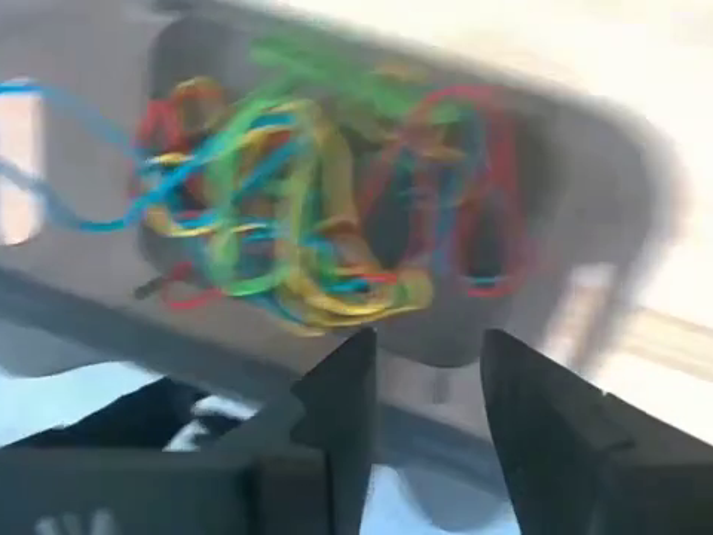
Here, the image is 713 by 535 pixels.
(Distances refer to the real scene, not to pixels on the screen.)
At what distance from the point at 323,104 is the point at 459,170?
0.060 meters

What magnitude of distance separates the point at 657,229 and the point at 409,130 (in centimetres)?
10.5

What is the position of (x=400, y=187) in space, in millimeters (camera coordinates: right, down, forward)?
(18, -32, 196)

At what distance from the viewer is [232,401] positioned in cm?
24.8

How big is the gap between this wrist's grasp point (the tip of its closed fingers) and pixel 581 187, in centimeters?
11.5

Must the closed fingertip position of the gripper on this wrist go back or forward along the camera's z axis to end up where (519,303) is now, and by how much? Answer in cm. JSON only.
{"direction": "forward", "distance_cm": 10.0}

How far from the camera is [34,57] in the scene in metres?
0.214

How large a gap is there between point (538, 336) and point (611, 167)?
0.257ft

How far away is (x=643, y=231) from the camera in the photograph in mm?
184

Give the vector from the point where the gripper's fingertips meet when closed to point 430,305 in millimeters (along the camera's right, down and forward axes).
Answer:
(17, -1, 109)

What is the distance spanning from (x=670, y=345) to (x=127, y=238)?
25.4 centimetres

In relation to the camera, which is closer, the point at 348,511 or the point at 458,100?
the point at 348,511

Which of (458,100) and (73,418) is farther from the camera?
(73,418)

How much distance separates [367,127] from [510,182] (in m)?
0.061

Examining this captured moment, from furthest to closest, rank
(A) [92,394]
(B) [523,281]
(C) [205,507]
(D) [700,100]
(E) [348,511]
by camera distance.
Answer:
(A) [92,394] > (B) [523,281] > (D) [700,100] > (E) [348,511] > (C) [205,507]

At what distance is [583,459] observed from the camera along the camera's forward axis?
6.3 cm

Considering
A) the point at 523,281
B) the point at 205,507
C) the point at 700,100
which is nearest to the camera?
the point at 205,507

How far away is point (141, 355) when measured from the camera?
10.52 inches

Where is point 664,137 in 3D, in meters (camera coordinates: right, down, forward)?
(0.113, -0.048, 0.170)

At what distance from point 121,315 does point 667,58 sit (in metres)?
0.271

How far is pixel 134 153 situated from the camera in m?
0.221

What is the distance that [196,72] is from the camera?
0.201m

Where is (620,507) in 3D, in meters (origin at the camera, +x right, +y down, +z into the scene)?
(0.031, 0.028, 0.055)

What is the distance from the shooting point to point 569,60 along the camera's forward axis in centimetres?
16.8

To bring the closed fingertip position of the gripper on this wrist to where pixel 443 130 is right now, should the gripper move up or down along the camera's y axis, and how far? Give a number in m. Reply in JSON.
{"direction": "up", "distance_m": 0.072}

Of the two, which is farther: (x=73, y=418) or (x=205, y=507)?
(x=73, y=418)

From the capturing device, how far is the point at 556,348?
21.2cm
